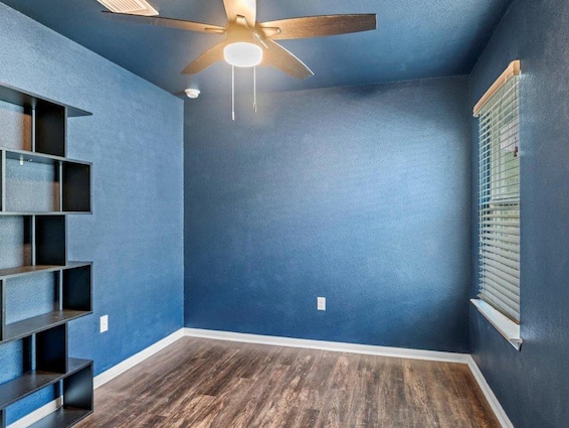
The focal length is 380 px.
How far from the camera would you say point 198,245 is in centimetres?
398

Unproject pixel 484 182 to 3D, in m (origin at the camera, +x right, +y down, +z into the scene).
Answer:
(1.51, -0.24, 2.89)

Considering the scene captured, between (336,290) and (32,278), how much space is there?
2.42 metres

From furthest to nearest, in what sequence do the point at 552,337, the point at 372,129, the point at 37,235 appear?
the point at 372,129
the point at 37,235
the point at 552,337

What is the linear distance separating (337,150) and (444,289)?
1.58 meters

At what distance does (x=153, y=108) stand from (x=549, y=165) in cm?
310

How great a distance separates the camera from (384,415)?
7.93 feet

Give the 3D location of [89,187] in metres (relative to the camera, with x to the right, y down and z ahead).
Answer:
(-1.23, -0.16, 2.37)

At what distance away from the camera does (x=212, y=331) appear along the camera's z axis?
12.8 ft

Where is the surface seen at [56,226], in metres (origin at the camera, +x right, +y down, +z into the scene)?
(-1.39, 0.07, 2.28)

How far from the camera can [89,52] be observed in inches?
108

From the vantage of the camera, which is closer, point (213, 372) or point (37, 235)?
point (37, 235)

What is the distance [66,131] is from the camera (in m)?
2.24

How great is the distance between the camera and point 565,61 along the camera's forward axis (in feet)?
5.12

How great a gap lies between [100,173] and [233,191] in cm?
135

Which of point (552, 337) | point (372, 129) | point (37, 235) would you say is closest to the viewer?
point (552, 337)

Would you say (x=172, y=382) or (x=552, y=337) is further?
(x=172, y=382)

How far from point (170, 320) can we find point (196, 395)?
123 centimetres

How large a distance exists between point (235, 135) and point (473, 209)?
2330 millimetres

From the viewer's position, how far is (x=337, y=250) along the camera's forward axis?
3564 millimetres

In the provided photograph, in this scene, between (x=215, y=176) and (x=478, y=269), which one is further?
(x=215, y=176)

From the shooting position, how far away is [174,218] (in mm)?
3861

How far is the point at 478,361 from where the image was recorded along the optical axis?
2.93 metres
